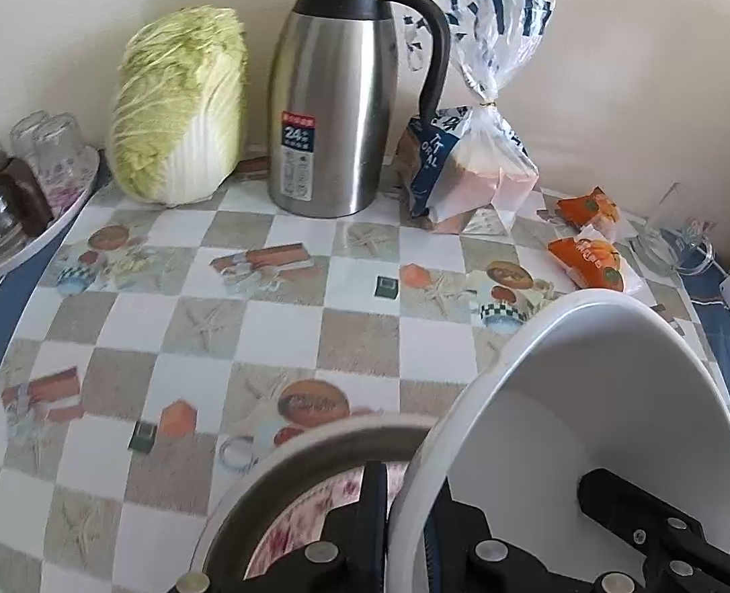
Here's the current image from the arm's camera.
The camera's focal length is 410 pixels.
> Let me know the depth of point (519, 115). Give it in mm. Roughly is fine. Answer in JSON.
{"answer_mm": 475}
> Depth-wise, point (89, 199) or point (198, 83): which comes first? Answer in JSON.
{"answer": "point (198, 83)"}
> What depth would a depth sensor at the camera report for point (214, 346)? Give it in mm. Roughly is fine. Answer in JSON.
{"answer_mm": 319}
